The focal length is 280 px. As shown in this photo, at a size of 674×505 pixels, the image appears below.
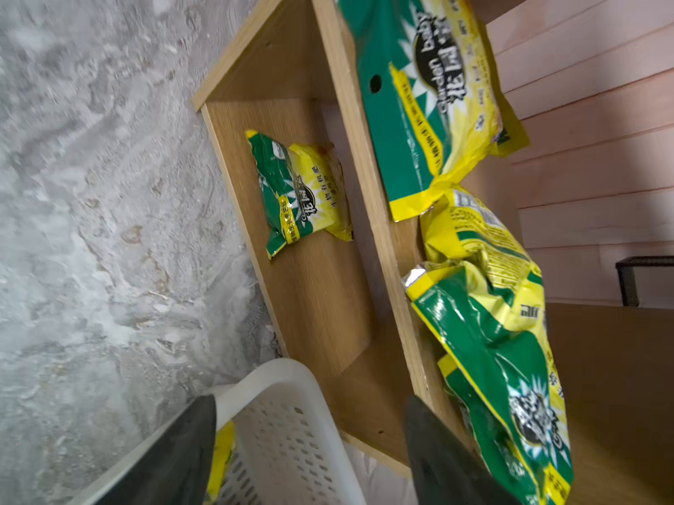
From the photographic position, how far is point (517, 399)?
143mm

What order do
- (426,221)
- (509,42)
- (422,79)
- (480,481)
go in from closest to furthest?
(480,481) → (422,79) → (426,221) → (509,42)

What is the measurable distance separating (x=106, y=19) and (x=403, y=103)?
25.0 cm

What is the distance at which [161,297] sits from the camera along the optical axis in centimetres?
22.5

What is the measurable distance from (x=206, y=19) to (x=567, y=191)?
21.92 inches

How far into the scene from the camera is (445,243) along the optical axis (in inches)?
6.21

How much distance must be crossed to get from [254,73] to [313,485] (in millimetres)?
327

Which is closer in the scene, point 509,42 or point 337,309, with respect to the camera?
point 337,309

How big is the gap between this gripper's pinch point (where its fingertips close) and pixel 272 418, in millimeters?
167

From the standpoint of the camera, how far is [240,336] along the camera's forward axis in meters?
0.27

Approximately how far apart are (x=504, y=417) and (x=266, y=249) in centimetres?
21.7

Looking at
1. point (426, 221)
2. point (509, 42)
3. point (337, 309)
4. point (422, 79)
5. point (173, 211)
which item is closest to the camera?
point (422, 79)

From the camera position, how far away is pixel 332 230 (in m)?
0.32

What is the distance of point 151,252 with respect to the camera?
0.726 feet

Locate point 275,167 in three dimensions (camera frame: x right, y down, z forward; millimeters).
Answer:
(-54, -69, 241)

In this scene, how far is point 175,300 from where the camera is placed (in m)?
0.23

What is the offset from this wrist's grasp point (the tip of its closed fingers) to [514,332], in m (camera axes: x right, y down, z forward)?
(0.096, -0.013, 0.055)

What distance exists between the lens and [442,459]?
75mm

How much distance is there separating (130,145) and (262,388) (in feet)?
0.67

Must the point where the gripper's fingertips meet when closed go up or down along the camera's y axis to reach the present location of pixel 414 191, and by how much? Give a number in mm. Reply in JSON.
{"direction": "up", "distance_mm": 79}

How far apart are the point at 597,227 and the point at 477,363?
18.46 inches

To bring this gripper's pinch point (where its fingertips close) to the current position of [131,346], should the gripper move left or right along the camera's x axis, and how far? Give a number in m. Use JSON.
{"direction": "left", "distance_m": 0.153}

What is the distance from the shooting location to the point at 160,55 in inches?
9.24

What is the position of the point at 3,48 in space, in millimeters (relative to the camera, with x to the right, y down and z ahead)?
(-221, -126, 165)

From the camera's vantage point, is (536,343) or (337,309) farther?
(337,309)

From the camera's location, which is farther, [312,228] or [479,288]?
[312,228]

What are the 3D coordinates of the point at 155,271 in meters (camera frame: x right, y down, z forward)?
(-0.152, 0.014, 0.222)
